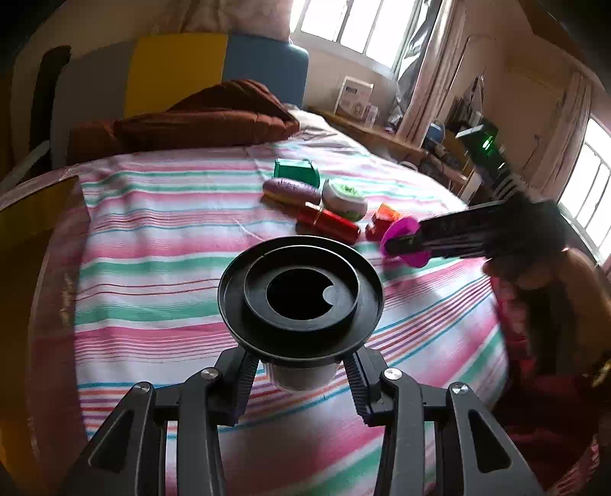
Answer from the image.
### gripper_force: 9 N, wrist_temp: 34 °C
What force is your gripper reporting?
9 N

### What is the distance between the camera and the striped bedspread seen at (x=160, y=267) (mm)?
~164 mm

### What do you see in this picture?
A black gripper holds a container with a round black top over a striped bed with a few small colourful items on it, while someone's hand holds another gripper device on the right.

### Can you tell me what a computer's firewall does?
It monitors network traffic and blocks connections that its rules don't allow.

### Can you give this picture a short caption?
Two grippers at work over a bed

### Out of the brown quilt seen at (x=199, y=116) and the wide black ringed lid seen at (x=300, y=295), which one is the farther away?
the brown quilt

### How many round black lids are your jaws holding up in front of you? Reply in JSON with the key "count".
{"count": 1}

